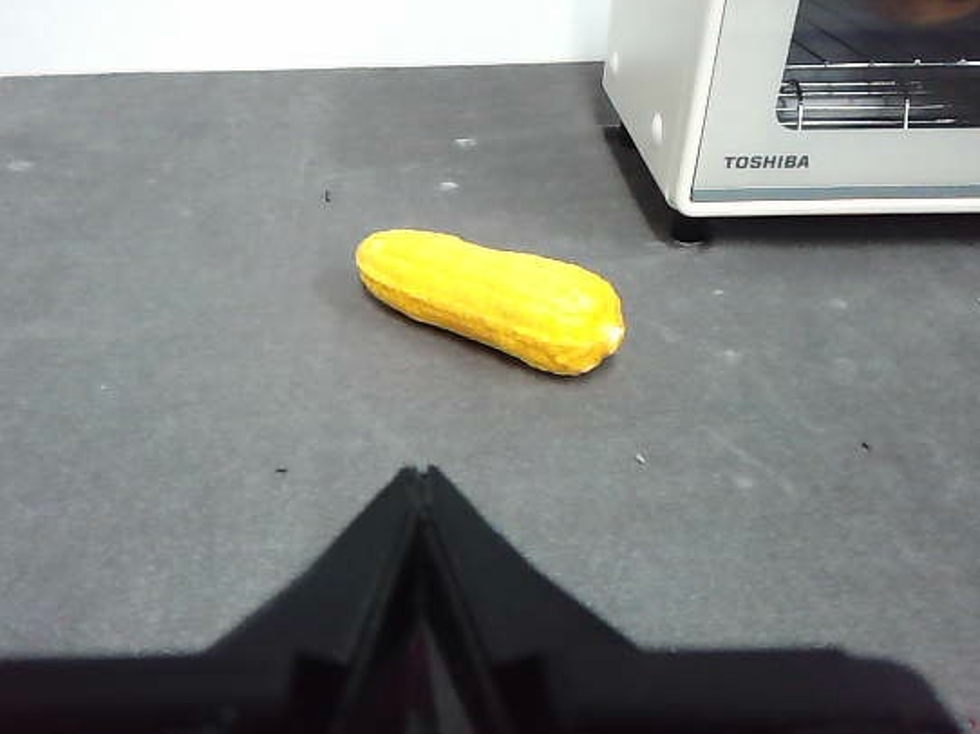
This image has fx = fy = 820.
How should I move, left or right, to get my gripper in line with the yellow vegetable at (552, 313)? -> Right.
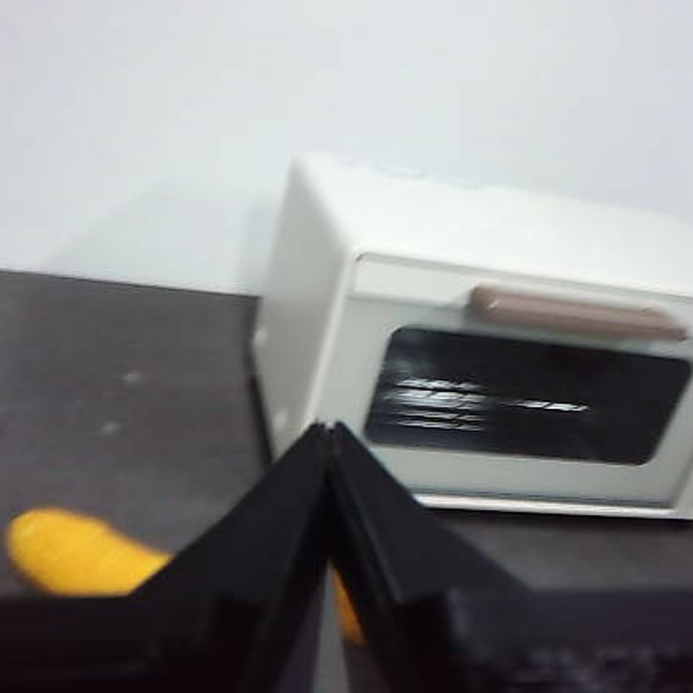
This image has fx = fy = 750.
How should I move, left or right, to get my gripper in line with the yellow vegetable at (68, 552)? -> Left.
